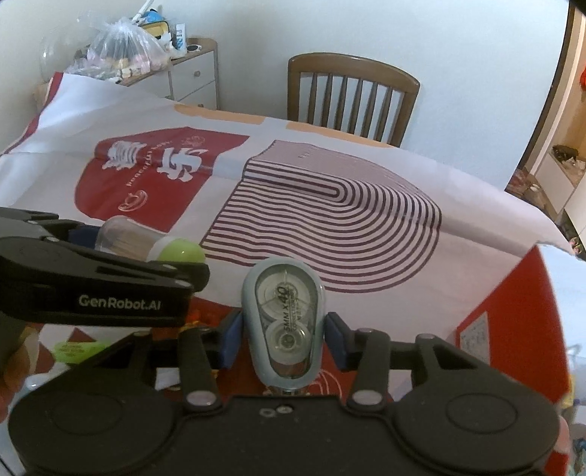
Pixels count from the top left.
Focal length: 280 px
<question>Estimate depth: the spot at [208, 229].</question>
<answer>Its depth is about 25.3 cm.</answer>
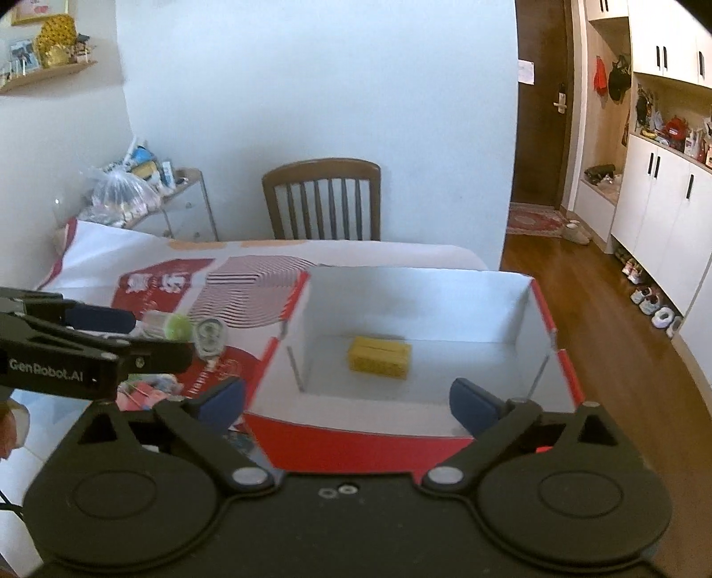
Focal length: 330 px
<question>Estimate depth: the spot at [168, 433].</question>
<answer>Its depth is about 7.1 cm.</answer>
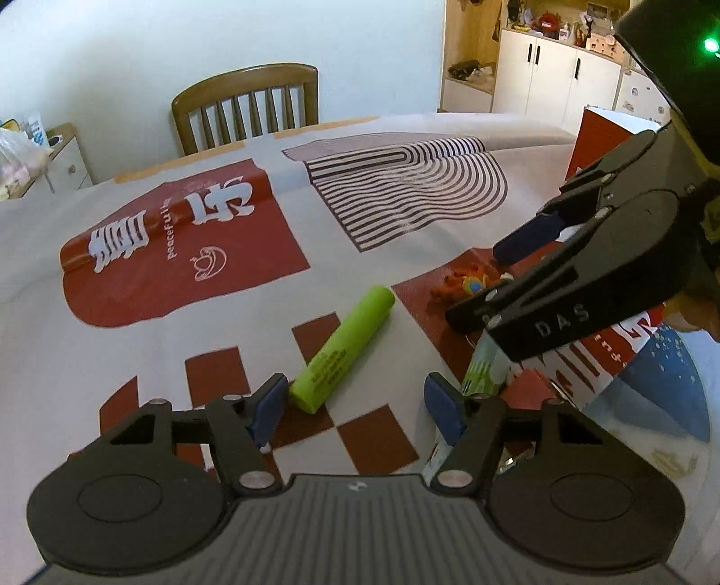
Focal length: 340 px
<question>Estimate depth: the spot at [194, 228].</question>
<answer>Its depth is about 25.5 cm.</answer>
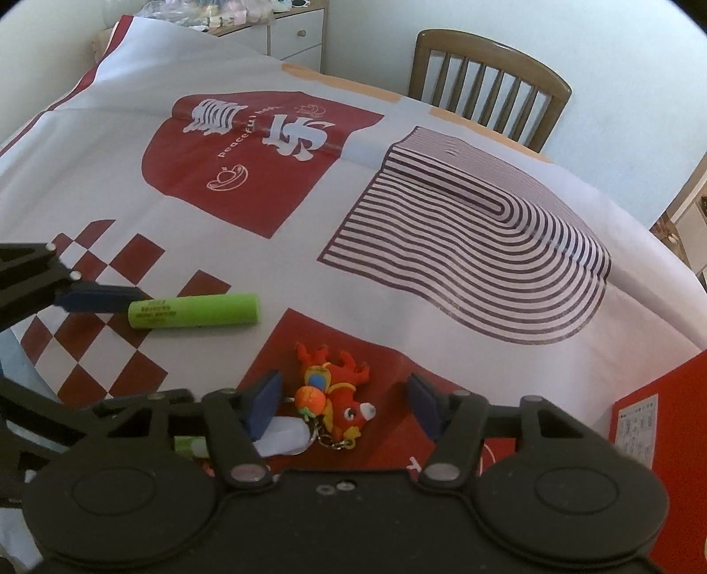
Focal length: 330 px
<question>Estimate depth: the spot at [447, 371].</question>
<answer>Its depth is about 17.3 cm.</answer>
